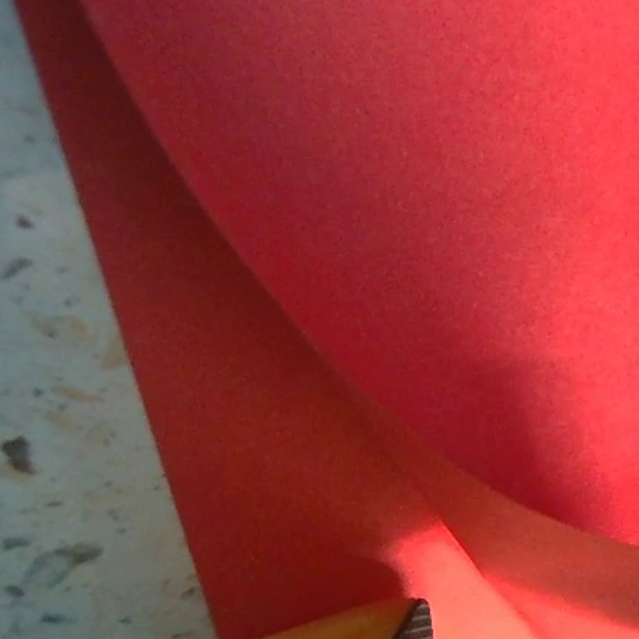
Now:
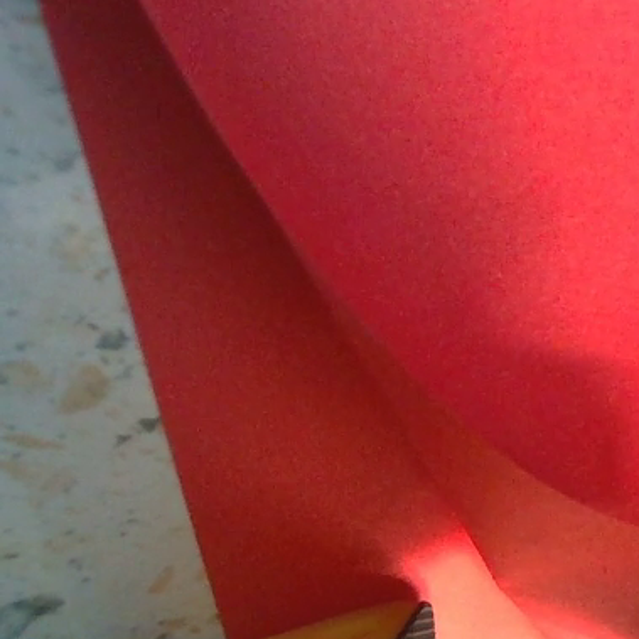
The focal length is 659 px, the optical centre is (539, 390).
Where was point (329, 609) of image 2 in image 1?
on the gripper
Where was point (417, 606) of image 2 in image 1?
on the gripper
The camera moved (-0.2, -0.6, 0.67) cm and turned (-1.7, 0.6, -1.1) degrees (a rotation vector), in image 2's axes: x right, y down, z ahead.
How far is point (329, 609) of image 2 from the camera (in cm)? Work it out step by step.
Match in image 1: it moves with the camera, so can't triangulate
Estimated depth ~ 8.1 cm
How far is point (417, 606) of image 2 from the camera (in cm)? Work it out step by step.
Match in image 1: it moves with the camera, so can't triangulate
Estimated depth ~ 8.4 cm
